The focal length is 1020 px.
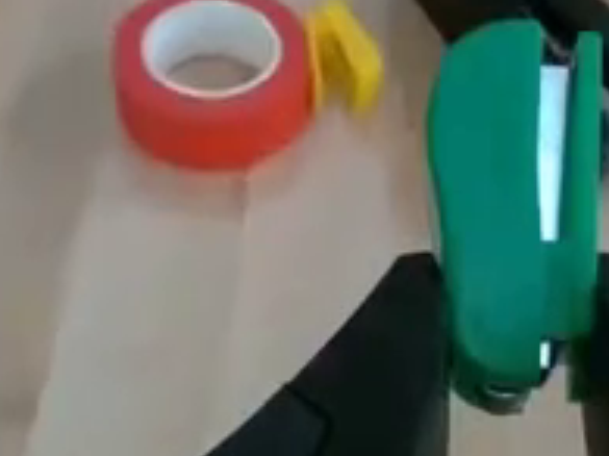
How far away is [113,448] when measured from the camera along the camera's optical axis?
10.69 inches

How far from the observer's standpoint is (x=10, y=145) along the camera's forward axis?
0.33m

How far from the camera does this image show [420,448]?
0.07 meters

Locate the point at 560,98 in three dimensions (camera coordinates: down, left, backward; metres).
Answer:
(-0.013, -0.026, -0.102)

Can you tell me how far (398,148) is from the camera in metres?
0.33

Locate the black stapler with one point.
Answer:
[591, 14]

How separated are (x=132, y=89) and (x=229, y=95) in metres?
0.03

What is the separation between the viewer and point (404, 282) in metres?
0.10

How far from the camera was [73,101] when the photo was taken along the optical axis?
0.34 m

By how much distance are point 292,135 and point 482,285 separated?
0.24 metres

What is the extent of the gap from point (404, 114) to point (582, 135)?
245 millimetres

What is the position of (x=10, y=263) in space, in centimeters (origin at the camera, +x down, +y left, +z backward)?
(0.9, 8.1, -30.1)

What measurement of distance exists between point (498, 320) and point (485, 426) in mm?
194

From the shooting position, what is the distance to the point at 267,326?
293 mm

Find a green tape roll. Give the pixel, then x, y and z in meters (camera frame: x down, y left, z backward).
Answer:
[519, 192], at (-0.003, -0.021, -0.096)

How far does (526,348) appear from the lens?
0.09m
